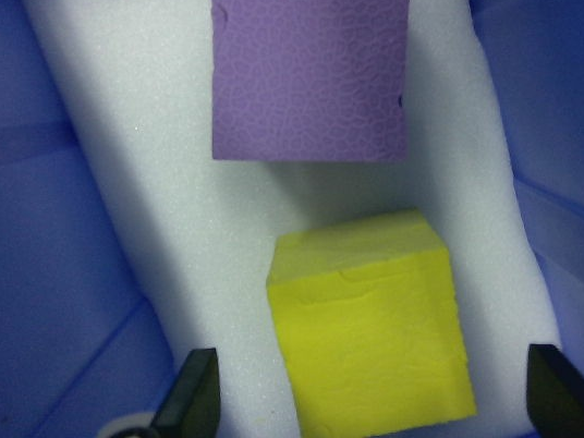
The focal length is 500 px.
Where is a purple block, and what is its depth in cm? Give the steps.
Pixel: (311, 58)
Edges: (214, 56), (405, 58)
Span in the image = sqrt((405 - 214)^2 + (58 - 56)^2) = 191 px
Real span ≈ 5.6 cm
Distance from the camera = focal length * real span / span in the image = 500 * 5.6 / 191 = 14.7 cm
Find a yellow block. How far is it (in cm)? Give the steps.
Pixel: (369, 333)
Edges: (279, 344), (457, 311)
Span in the image = sqrt((457 - 279)^2 + (344 - 311)^2) = 181 px
Real span ≈ 5.9 cm
Distance from the camera = focal length * real span / span in the image = 500 * 5.9 / 181 = 16.3 cm
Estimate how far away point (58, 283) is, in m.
0.17
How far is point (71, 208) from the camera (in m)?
0.19
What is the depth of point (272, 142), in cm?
15.2
